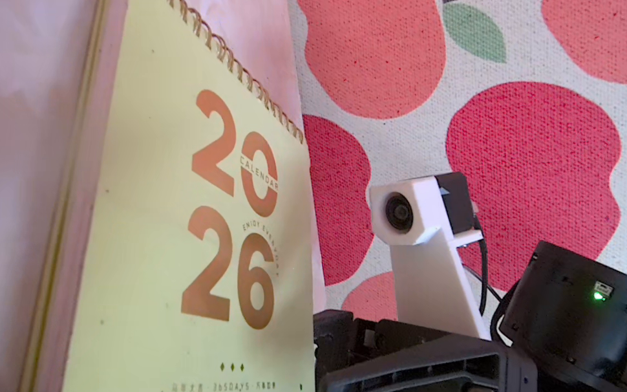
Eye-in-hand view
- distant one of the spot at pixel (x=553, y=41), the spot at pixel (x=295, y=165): The spot at pixel (x=553, y=41)
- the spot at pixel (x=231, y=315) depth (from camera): 0.153 metres
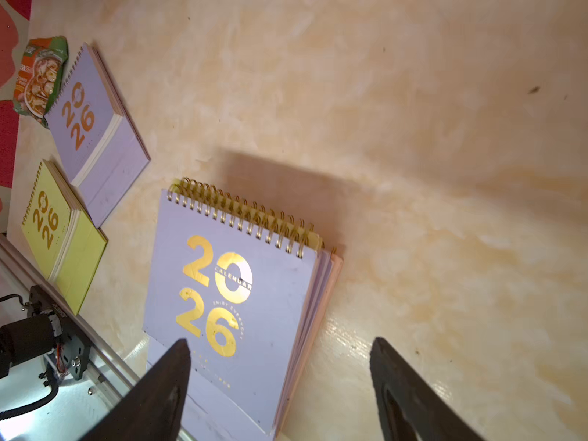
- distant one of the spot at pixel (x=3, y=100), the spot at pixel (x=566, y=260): The spot at pixel (x=3, y=100)
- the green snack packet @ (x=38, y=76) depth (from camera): 0.389 metres
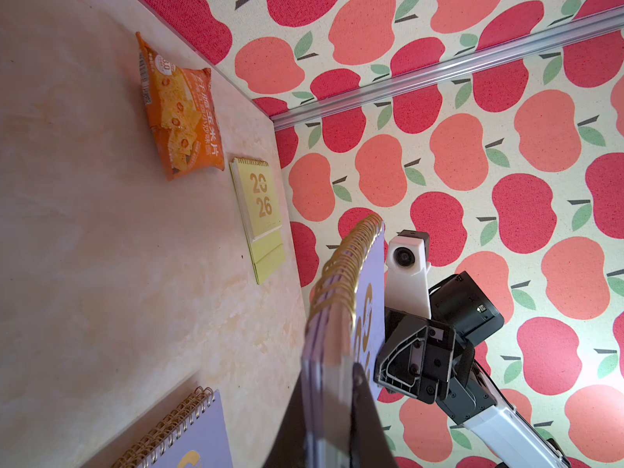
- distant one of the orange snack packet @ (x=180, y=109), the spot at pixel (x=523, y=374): The spot at pixel (x=523, y=374)
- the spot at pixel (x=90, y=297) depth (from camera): 0.218 metres
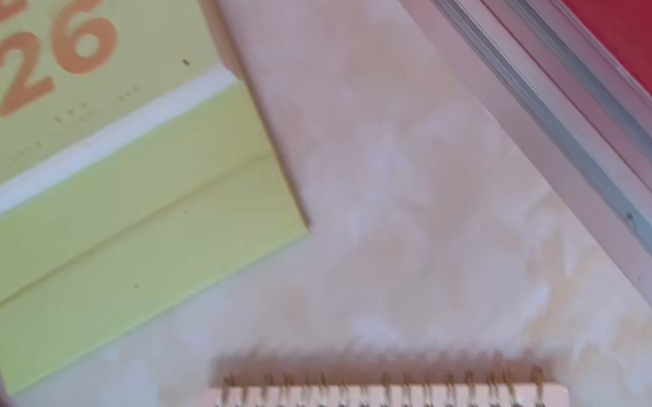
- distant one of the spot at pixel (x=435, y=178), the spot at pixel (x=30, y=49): The spot at pixel (x=30, y=49)
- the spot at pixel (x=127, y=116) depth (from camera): 0.248 metres
